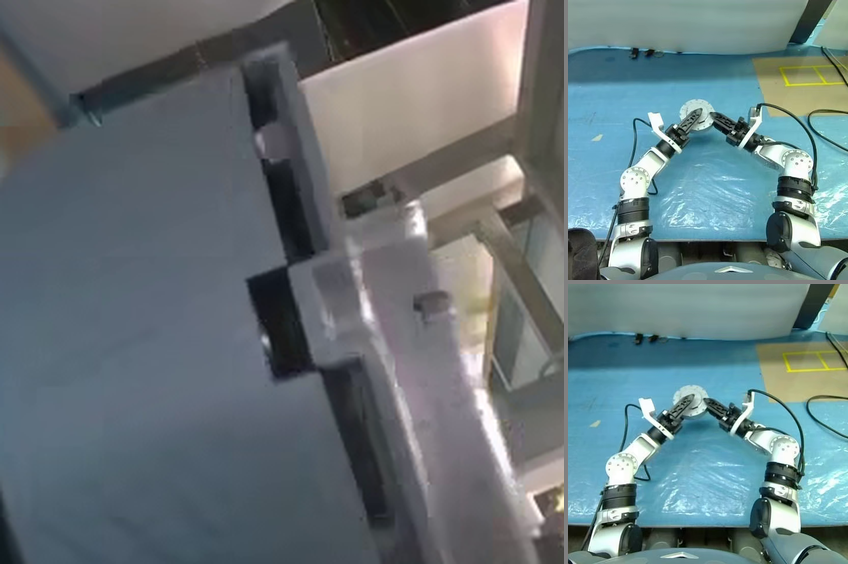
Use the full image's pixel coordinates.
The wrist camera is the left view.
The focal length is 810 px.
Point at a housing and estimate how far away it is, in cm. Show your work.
Pixel: (194, 540)
Opposite edges: (11, 528), (495, 421)
Apparent size = √((495 - 11)² + (528 - 421)²) = 496 px
Actual size ≈ 4.2 cm
Depth = focal length · actual size / apparent size = 810 · 4.2 / 496 = 6.9 cm
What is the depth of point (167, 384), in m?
0.066
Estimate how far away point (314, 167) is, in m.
0.071
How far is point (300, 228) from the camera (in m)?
0.071
